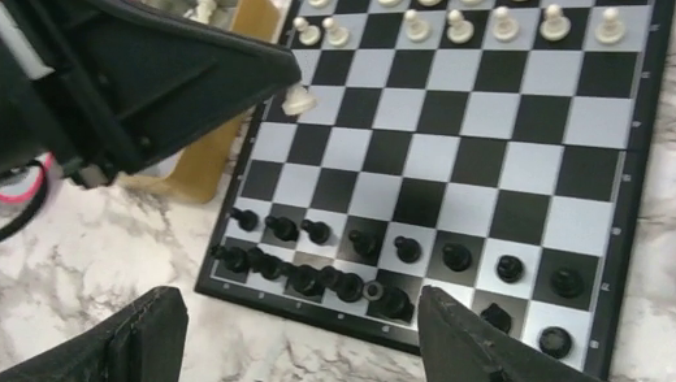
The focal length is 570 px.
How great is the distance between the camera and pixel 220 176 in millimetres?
466

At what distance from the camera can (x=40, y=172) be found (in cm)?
53.2

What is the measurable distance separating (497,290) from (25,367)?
0.279m

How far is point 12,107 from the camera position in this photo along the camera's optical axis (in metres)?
0.217

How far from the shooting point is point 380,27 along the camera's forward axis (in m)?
0.433

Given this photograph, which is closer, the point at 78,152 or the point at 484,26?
the point at 78,152

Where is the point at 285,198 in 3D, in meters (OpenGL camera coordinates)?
(-0.039, -0.006, -0.413)

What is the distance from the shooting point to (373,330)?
348 mm

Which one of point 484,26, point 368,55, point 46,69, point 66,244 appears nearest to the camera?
point 46,69

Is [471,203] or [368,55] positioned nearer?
[471,203]

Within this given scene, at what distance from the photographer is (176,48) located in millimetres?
233

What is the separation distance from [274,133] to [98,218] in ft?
0.660

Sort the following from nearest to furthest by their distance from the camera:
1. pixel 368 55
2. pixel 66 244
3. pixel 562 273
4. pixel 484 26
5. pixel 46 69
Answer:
1. pixel 46 69
2. pixel 562 273
3. pixel 484 26
4. pixel 368 55
5. pixel 66 244

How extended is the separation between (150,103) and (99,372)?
0.536 ft

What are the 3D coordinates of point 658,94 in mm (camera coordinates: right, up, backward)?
(184, 55, -332)

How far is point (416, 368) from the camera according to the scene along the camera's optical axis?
13.65 inches

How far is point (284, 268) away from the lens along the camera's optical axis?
356mm

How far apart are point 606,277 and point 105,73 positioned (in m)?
0.269

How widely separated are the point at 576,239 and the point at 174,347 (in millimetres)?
256

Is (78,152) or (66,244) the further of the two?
(66,244)

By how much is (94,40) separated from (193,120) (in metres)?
0.049

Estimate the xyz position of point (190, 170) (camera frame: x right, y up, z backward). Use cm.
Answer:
(-11.5, 1.5, -43.9)

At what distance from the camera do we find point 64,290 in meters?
0.500
